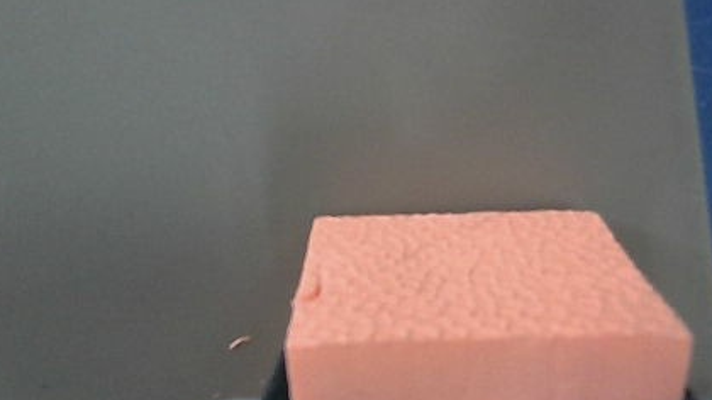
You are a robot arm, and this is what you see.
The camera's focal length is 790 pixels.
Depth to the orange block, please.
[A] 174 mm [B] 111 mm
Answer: B
